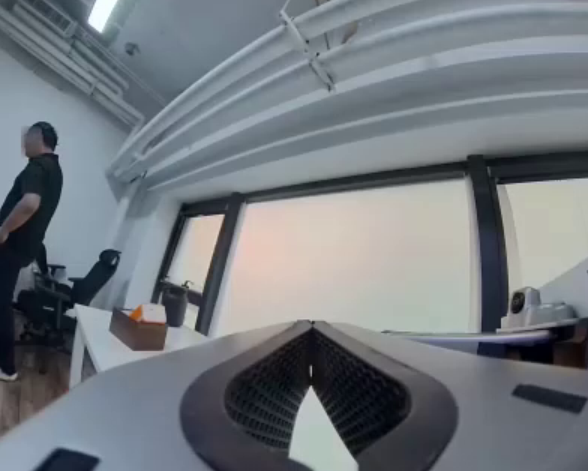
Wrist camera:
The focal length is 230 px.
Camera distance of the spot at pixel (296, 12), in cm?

137.0cm

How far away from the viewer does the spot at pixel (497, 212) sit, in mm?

769mm

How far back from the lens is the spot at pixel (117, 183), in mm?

2683mm

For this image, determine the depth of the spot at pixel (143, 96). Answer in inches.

98.0in

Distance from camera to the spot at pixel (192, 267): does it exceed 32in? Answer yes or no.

yes

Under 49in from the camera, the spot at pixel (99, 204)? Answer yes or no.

no

